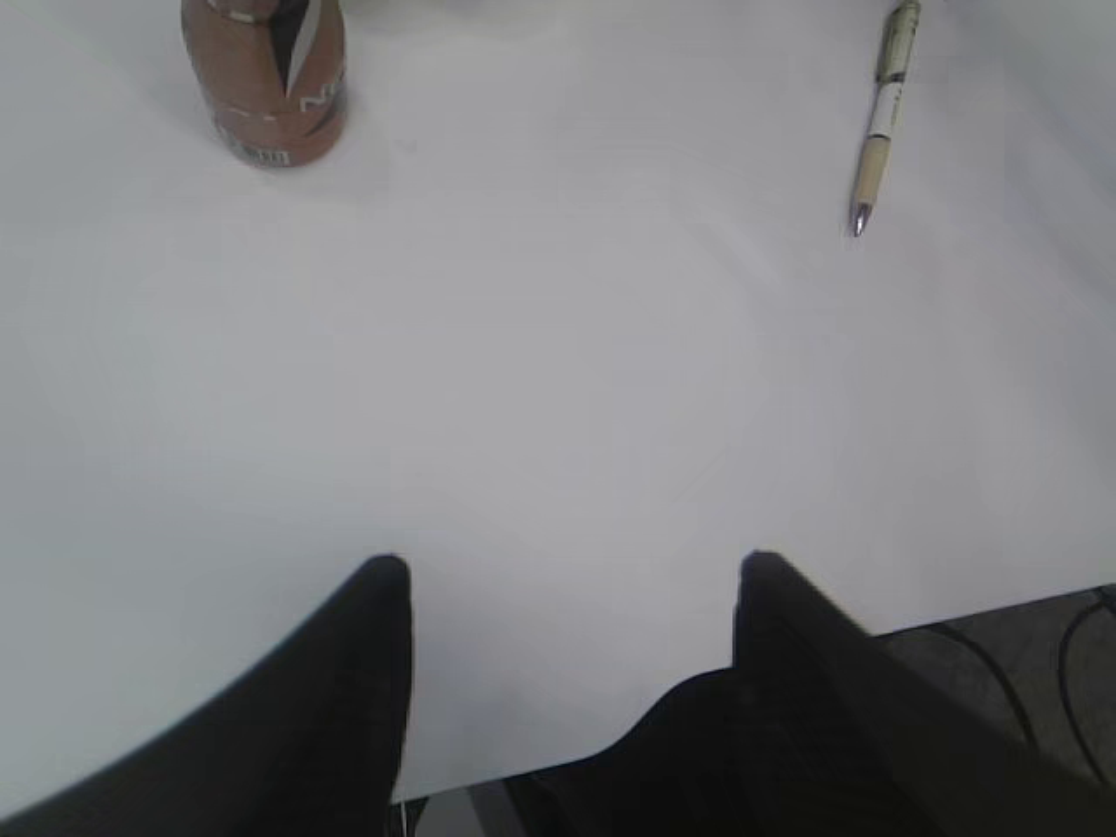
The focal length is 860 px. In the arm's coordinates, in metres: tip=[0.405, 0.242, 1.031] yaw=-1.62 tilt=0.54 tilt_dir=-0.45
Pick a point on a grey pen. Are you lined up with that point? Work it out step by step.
Grey pen: at (893, 65)
Where the gripper would land: (428, 538)
Offset right in the picture ≈ 0.241 m
Offset up in the picture ≈ 0.248 m
Picture right, in the arm's axes = (cos(yaw), sin(yaw)) = (cos(-1.62), sin(-1.62)) = (-0.049, -0.999)
Picture up, in the arm's axes = (-sin(yaw), cos(yaw)) = (0.999, -0.049)
Move = offset right × picture right + offset up × picture up = 0.241 × (-0.049, -0.999) + 0.248 × (0.999, -0.049) = (0.236, -0.253) m
Goal = tip + move = (0.405, 0.242) + (0.236, -0.253) = (0.641, -0.011) m
Distance to move = √(0.236² + (-0.253)²) = 0.346 m
Lined up (within 0.02 m)? 0.346 ≥ 0.02, so no
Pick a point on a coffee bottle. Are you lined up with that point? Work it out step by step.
Coffee bottle: at (269, 56)
Where the gripper would land: (428, 538)
Offset right in the picture ≈ -0.064 m
Offset up in the picture ≈ 0.168 m
Picture right, in the arm's axes = (cos(yaw), sin(yaw)) = (cos(-1.62), sin(-1.62)) = (-0.049, -0.999)
Picture up, in the arm's axes = (-sin(yaw), cos(yaw)) = (0.999, -0.049)
Move = offset right × picture right + offset up × picture up = -0.064 × (-0.049, -0.999) + 0.168 × (0.999, -0.049) = (0.171, 0.056) m
Goal = tip + move = (0.405, 0.242) + (0.171, 0.056) = (0.576, 0.298) m
Distance to move = √(0.171² + 0.056²) = 0.180 m
Lined up (within 0.02 m)? 0.180 ≥ 0.02, so no
